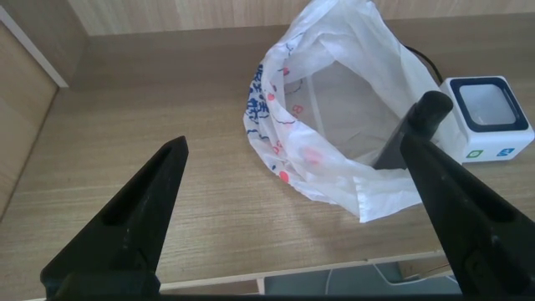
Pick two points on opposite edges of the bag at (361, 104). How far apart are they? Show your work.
Actual size ≈ 23.4 cm
Edge pixels: (293, 186), (408, 50)
Size in pixels = √((408 - 293)² + (186 - 50)²) = 178 px
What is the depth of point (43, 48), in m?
0.40
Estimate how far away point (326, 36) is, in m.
0.43
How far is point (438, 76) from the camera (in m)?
0.48
